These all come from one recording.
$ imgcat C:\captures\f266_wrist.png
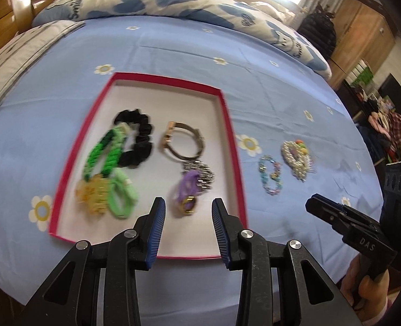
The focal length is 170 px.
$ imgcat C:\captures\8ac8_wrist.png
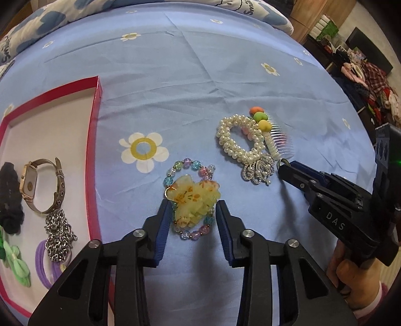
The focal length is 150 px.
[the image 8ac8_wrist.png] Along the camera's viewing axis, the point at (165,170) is 14.3 centimetres out.
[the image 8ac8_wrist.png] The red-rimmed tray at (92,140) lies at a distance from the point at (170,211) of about 10.3 centimetres.
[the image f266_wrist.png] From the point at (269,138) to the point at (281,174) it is 7.8 centimetres.
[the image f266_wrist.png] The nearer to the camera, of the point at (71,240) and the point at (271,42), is the point at (71,240).
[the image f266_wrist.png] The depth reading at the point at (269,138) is 31.1 centimetres.
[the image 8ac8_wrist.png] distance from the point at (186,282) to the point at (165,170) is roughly 10.4 centimetres
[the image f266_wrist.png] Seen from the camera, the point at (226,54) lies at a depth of 46.7 centimetres.
